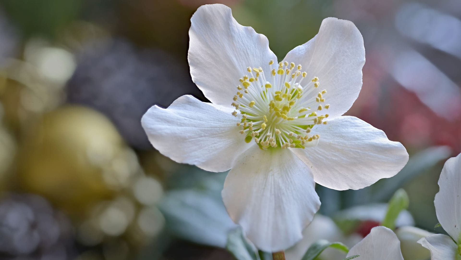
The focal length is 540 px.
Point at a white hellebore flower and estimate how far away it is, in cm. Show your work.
Position in the image: (274, 122)
Edge pixels: (189, 58), (363, 187)
Size in pixels = sqrt((363 - 189)^2 + (187 - 58)^2) = 217 px
Actual size ≈ 5.6 cm
Depth = focal length * actual size / size in pixels = 540 * 5.6 / 217 = 13.9 cm
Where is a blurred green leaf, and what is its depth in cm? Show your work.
Position in the image: (409, 171)
Edge pixels: (366, 201), (447, 146)
Size in pixels = sqrt((447 - 366)^2 + (201 - 146)^2) = 98 px
Actual size ≈ 3.8 cm
Depth = focal length * actual size / size in pixels = 540 * 3.8 / 98 = 20.9 cm
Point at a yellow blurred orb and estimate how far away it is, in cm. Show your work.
Position in the image: (75, 158)
Edge pixels: (20, 152), (138, 165)
Size in pixels = sqrt((138 - 20)^2 + (165 - 152)^2) = 119 px
Actual size ≈ 5.1 cm
Depth = focal length * actual size / size in pixels = 540 * 5.1 / 119 = 23.1 cm
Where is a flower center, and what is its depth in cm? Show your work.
Position in the image: (279, 107)
Edge pixels: (236, 94), (325, 121)
Size in pixels = sqrt((325 - 236)^2 + (121 - 94)^2) = 93 px
Actual size ≈ 2.5 cm
Depth = focal length * actual size / size in pixels = 540 * 2.5 / 93 = 14.5 cm
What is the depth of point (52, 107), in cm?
25.3
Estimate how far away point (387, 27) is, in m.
0.312
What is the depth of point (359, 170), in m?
0.134
